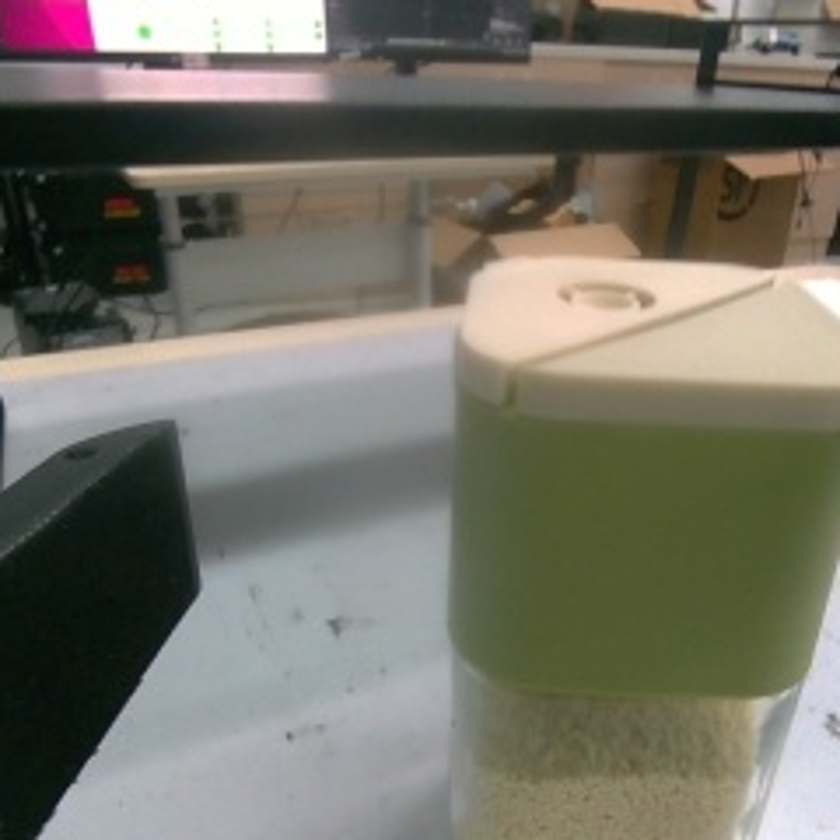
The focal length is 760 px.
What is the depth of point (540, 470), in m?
0.101
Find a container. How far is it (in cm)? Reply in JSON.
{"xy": [656, 526], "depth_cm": 10.3}
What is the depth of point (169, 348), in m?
0.432
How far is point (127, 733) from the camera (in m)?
0.195
